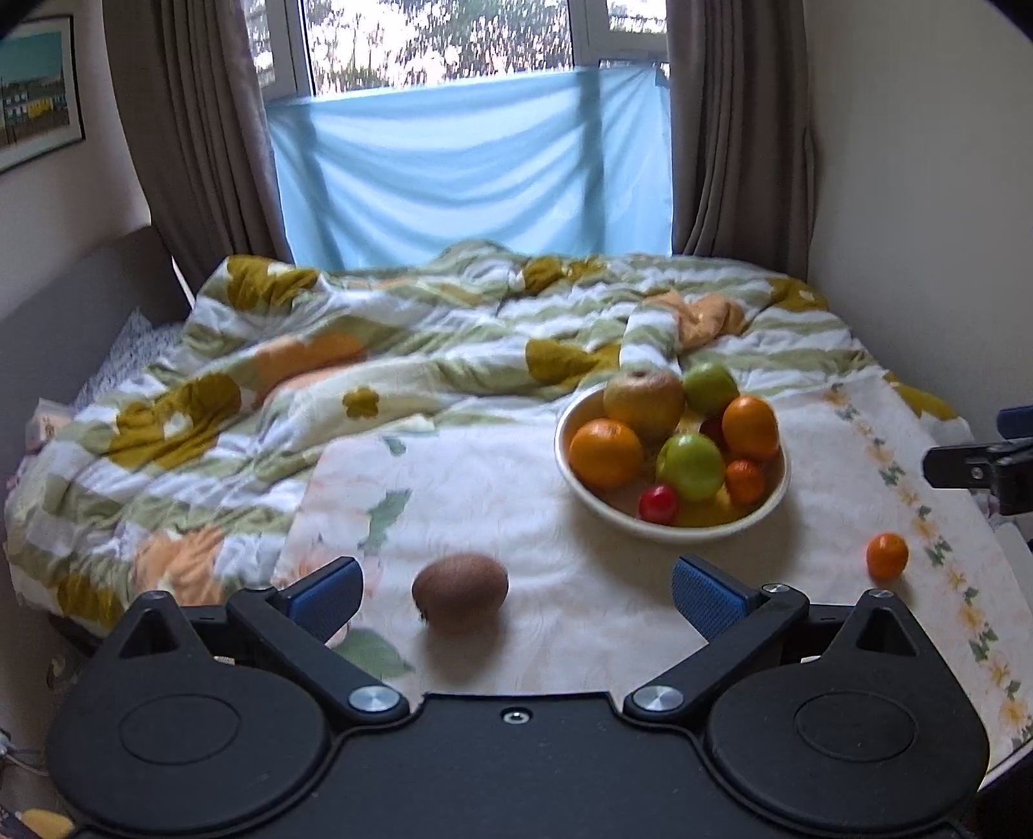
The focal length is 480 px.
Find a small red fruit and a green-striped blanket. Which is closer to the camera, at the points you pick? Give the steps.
Small red fruit: at (658, 505), depth ≈ 33.2 cm
Green-striped blanket: at (177, 482), depth ≈ 71.0 cm
Compare the depths: 33.2 < 71.0
Answer: small red fruit
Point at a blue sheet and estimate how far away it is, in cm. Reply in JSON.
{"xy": [532, 161], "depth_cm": 132.5}
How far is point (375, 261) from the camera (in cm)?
151.2
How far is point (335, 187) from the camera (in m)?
1.344
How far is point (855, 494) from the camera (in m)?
0.353
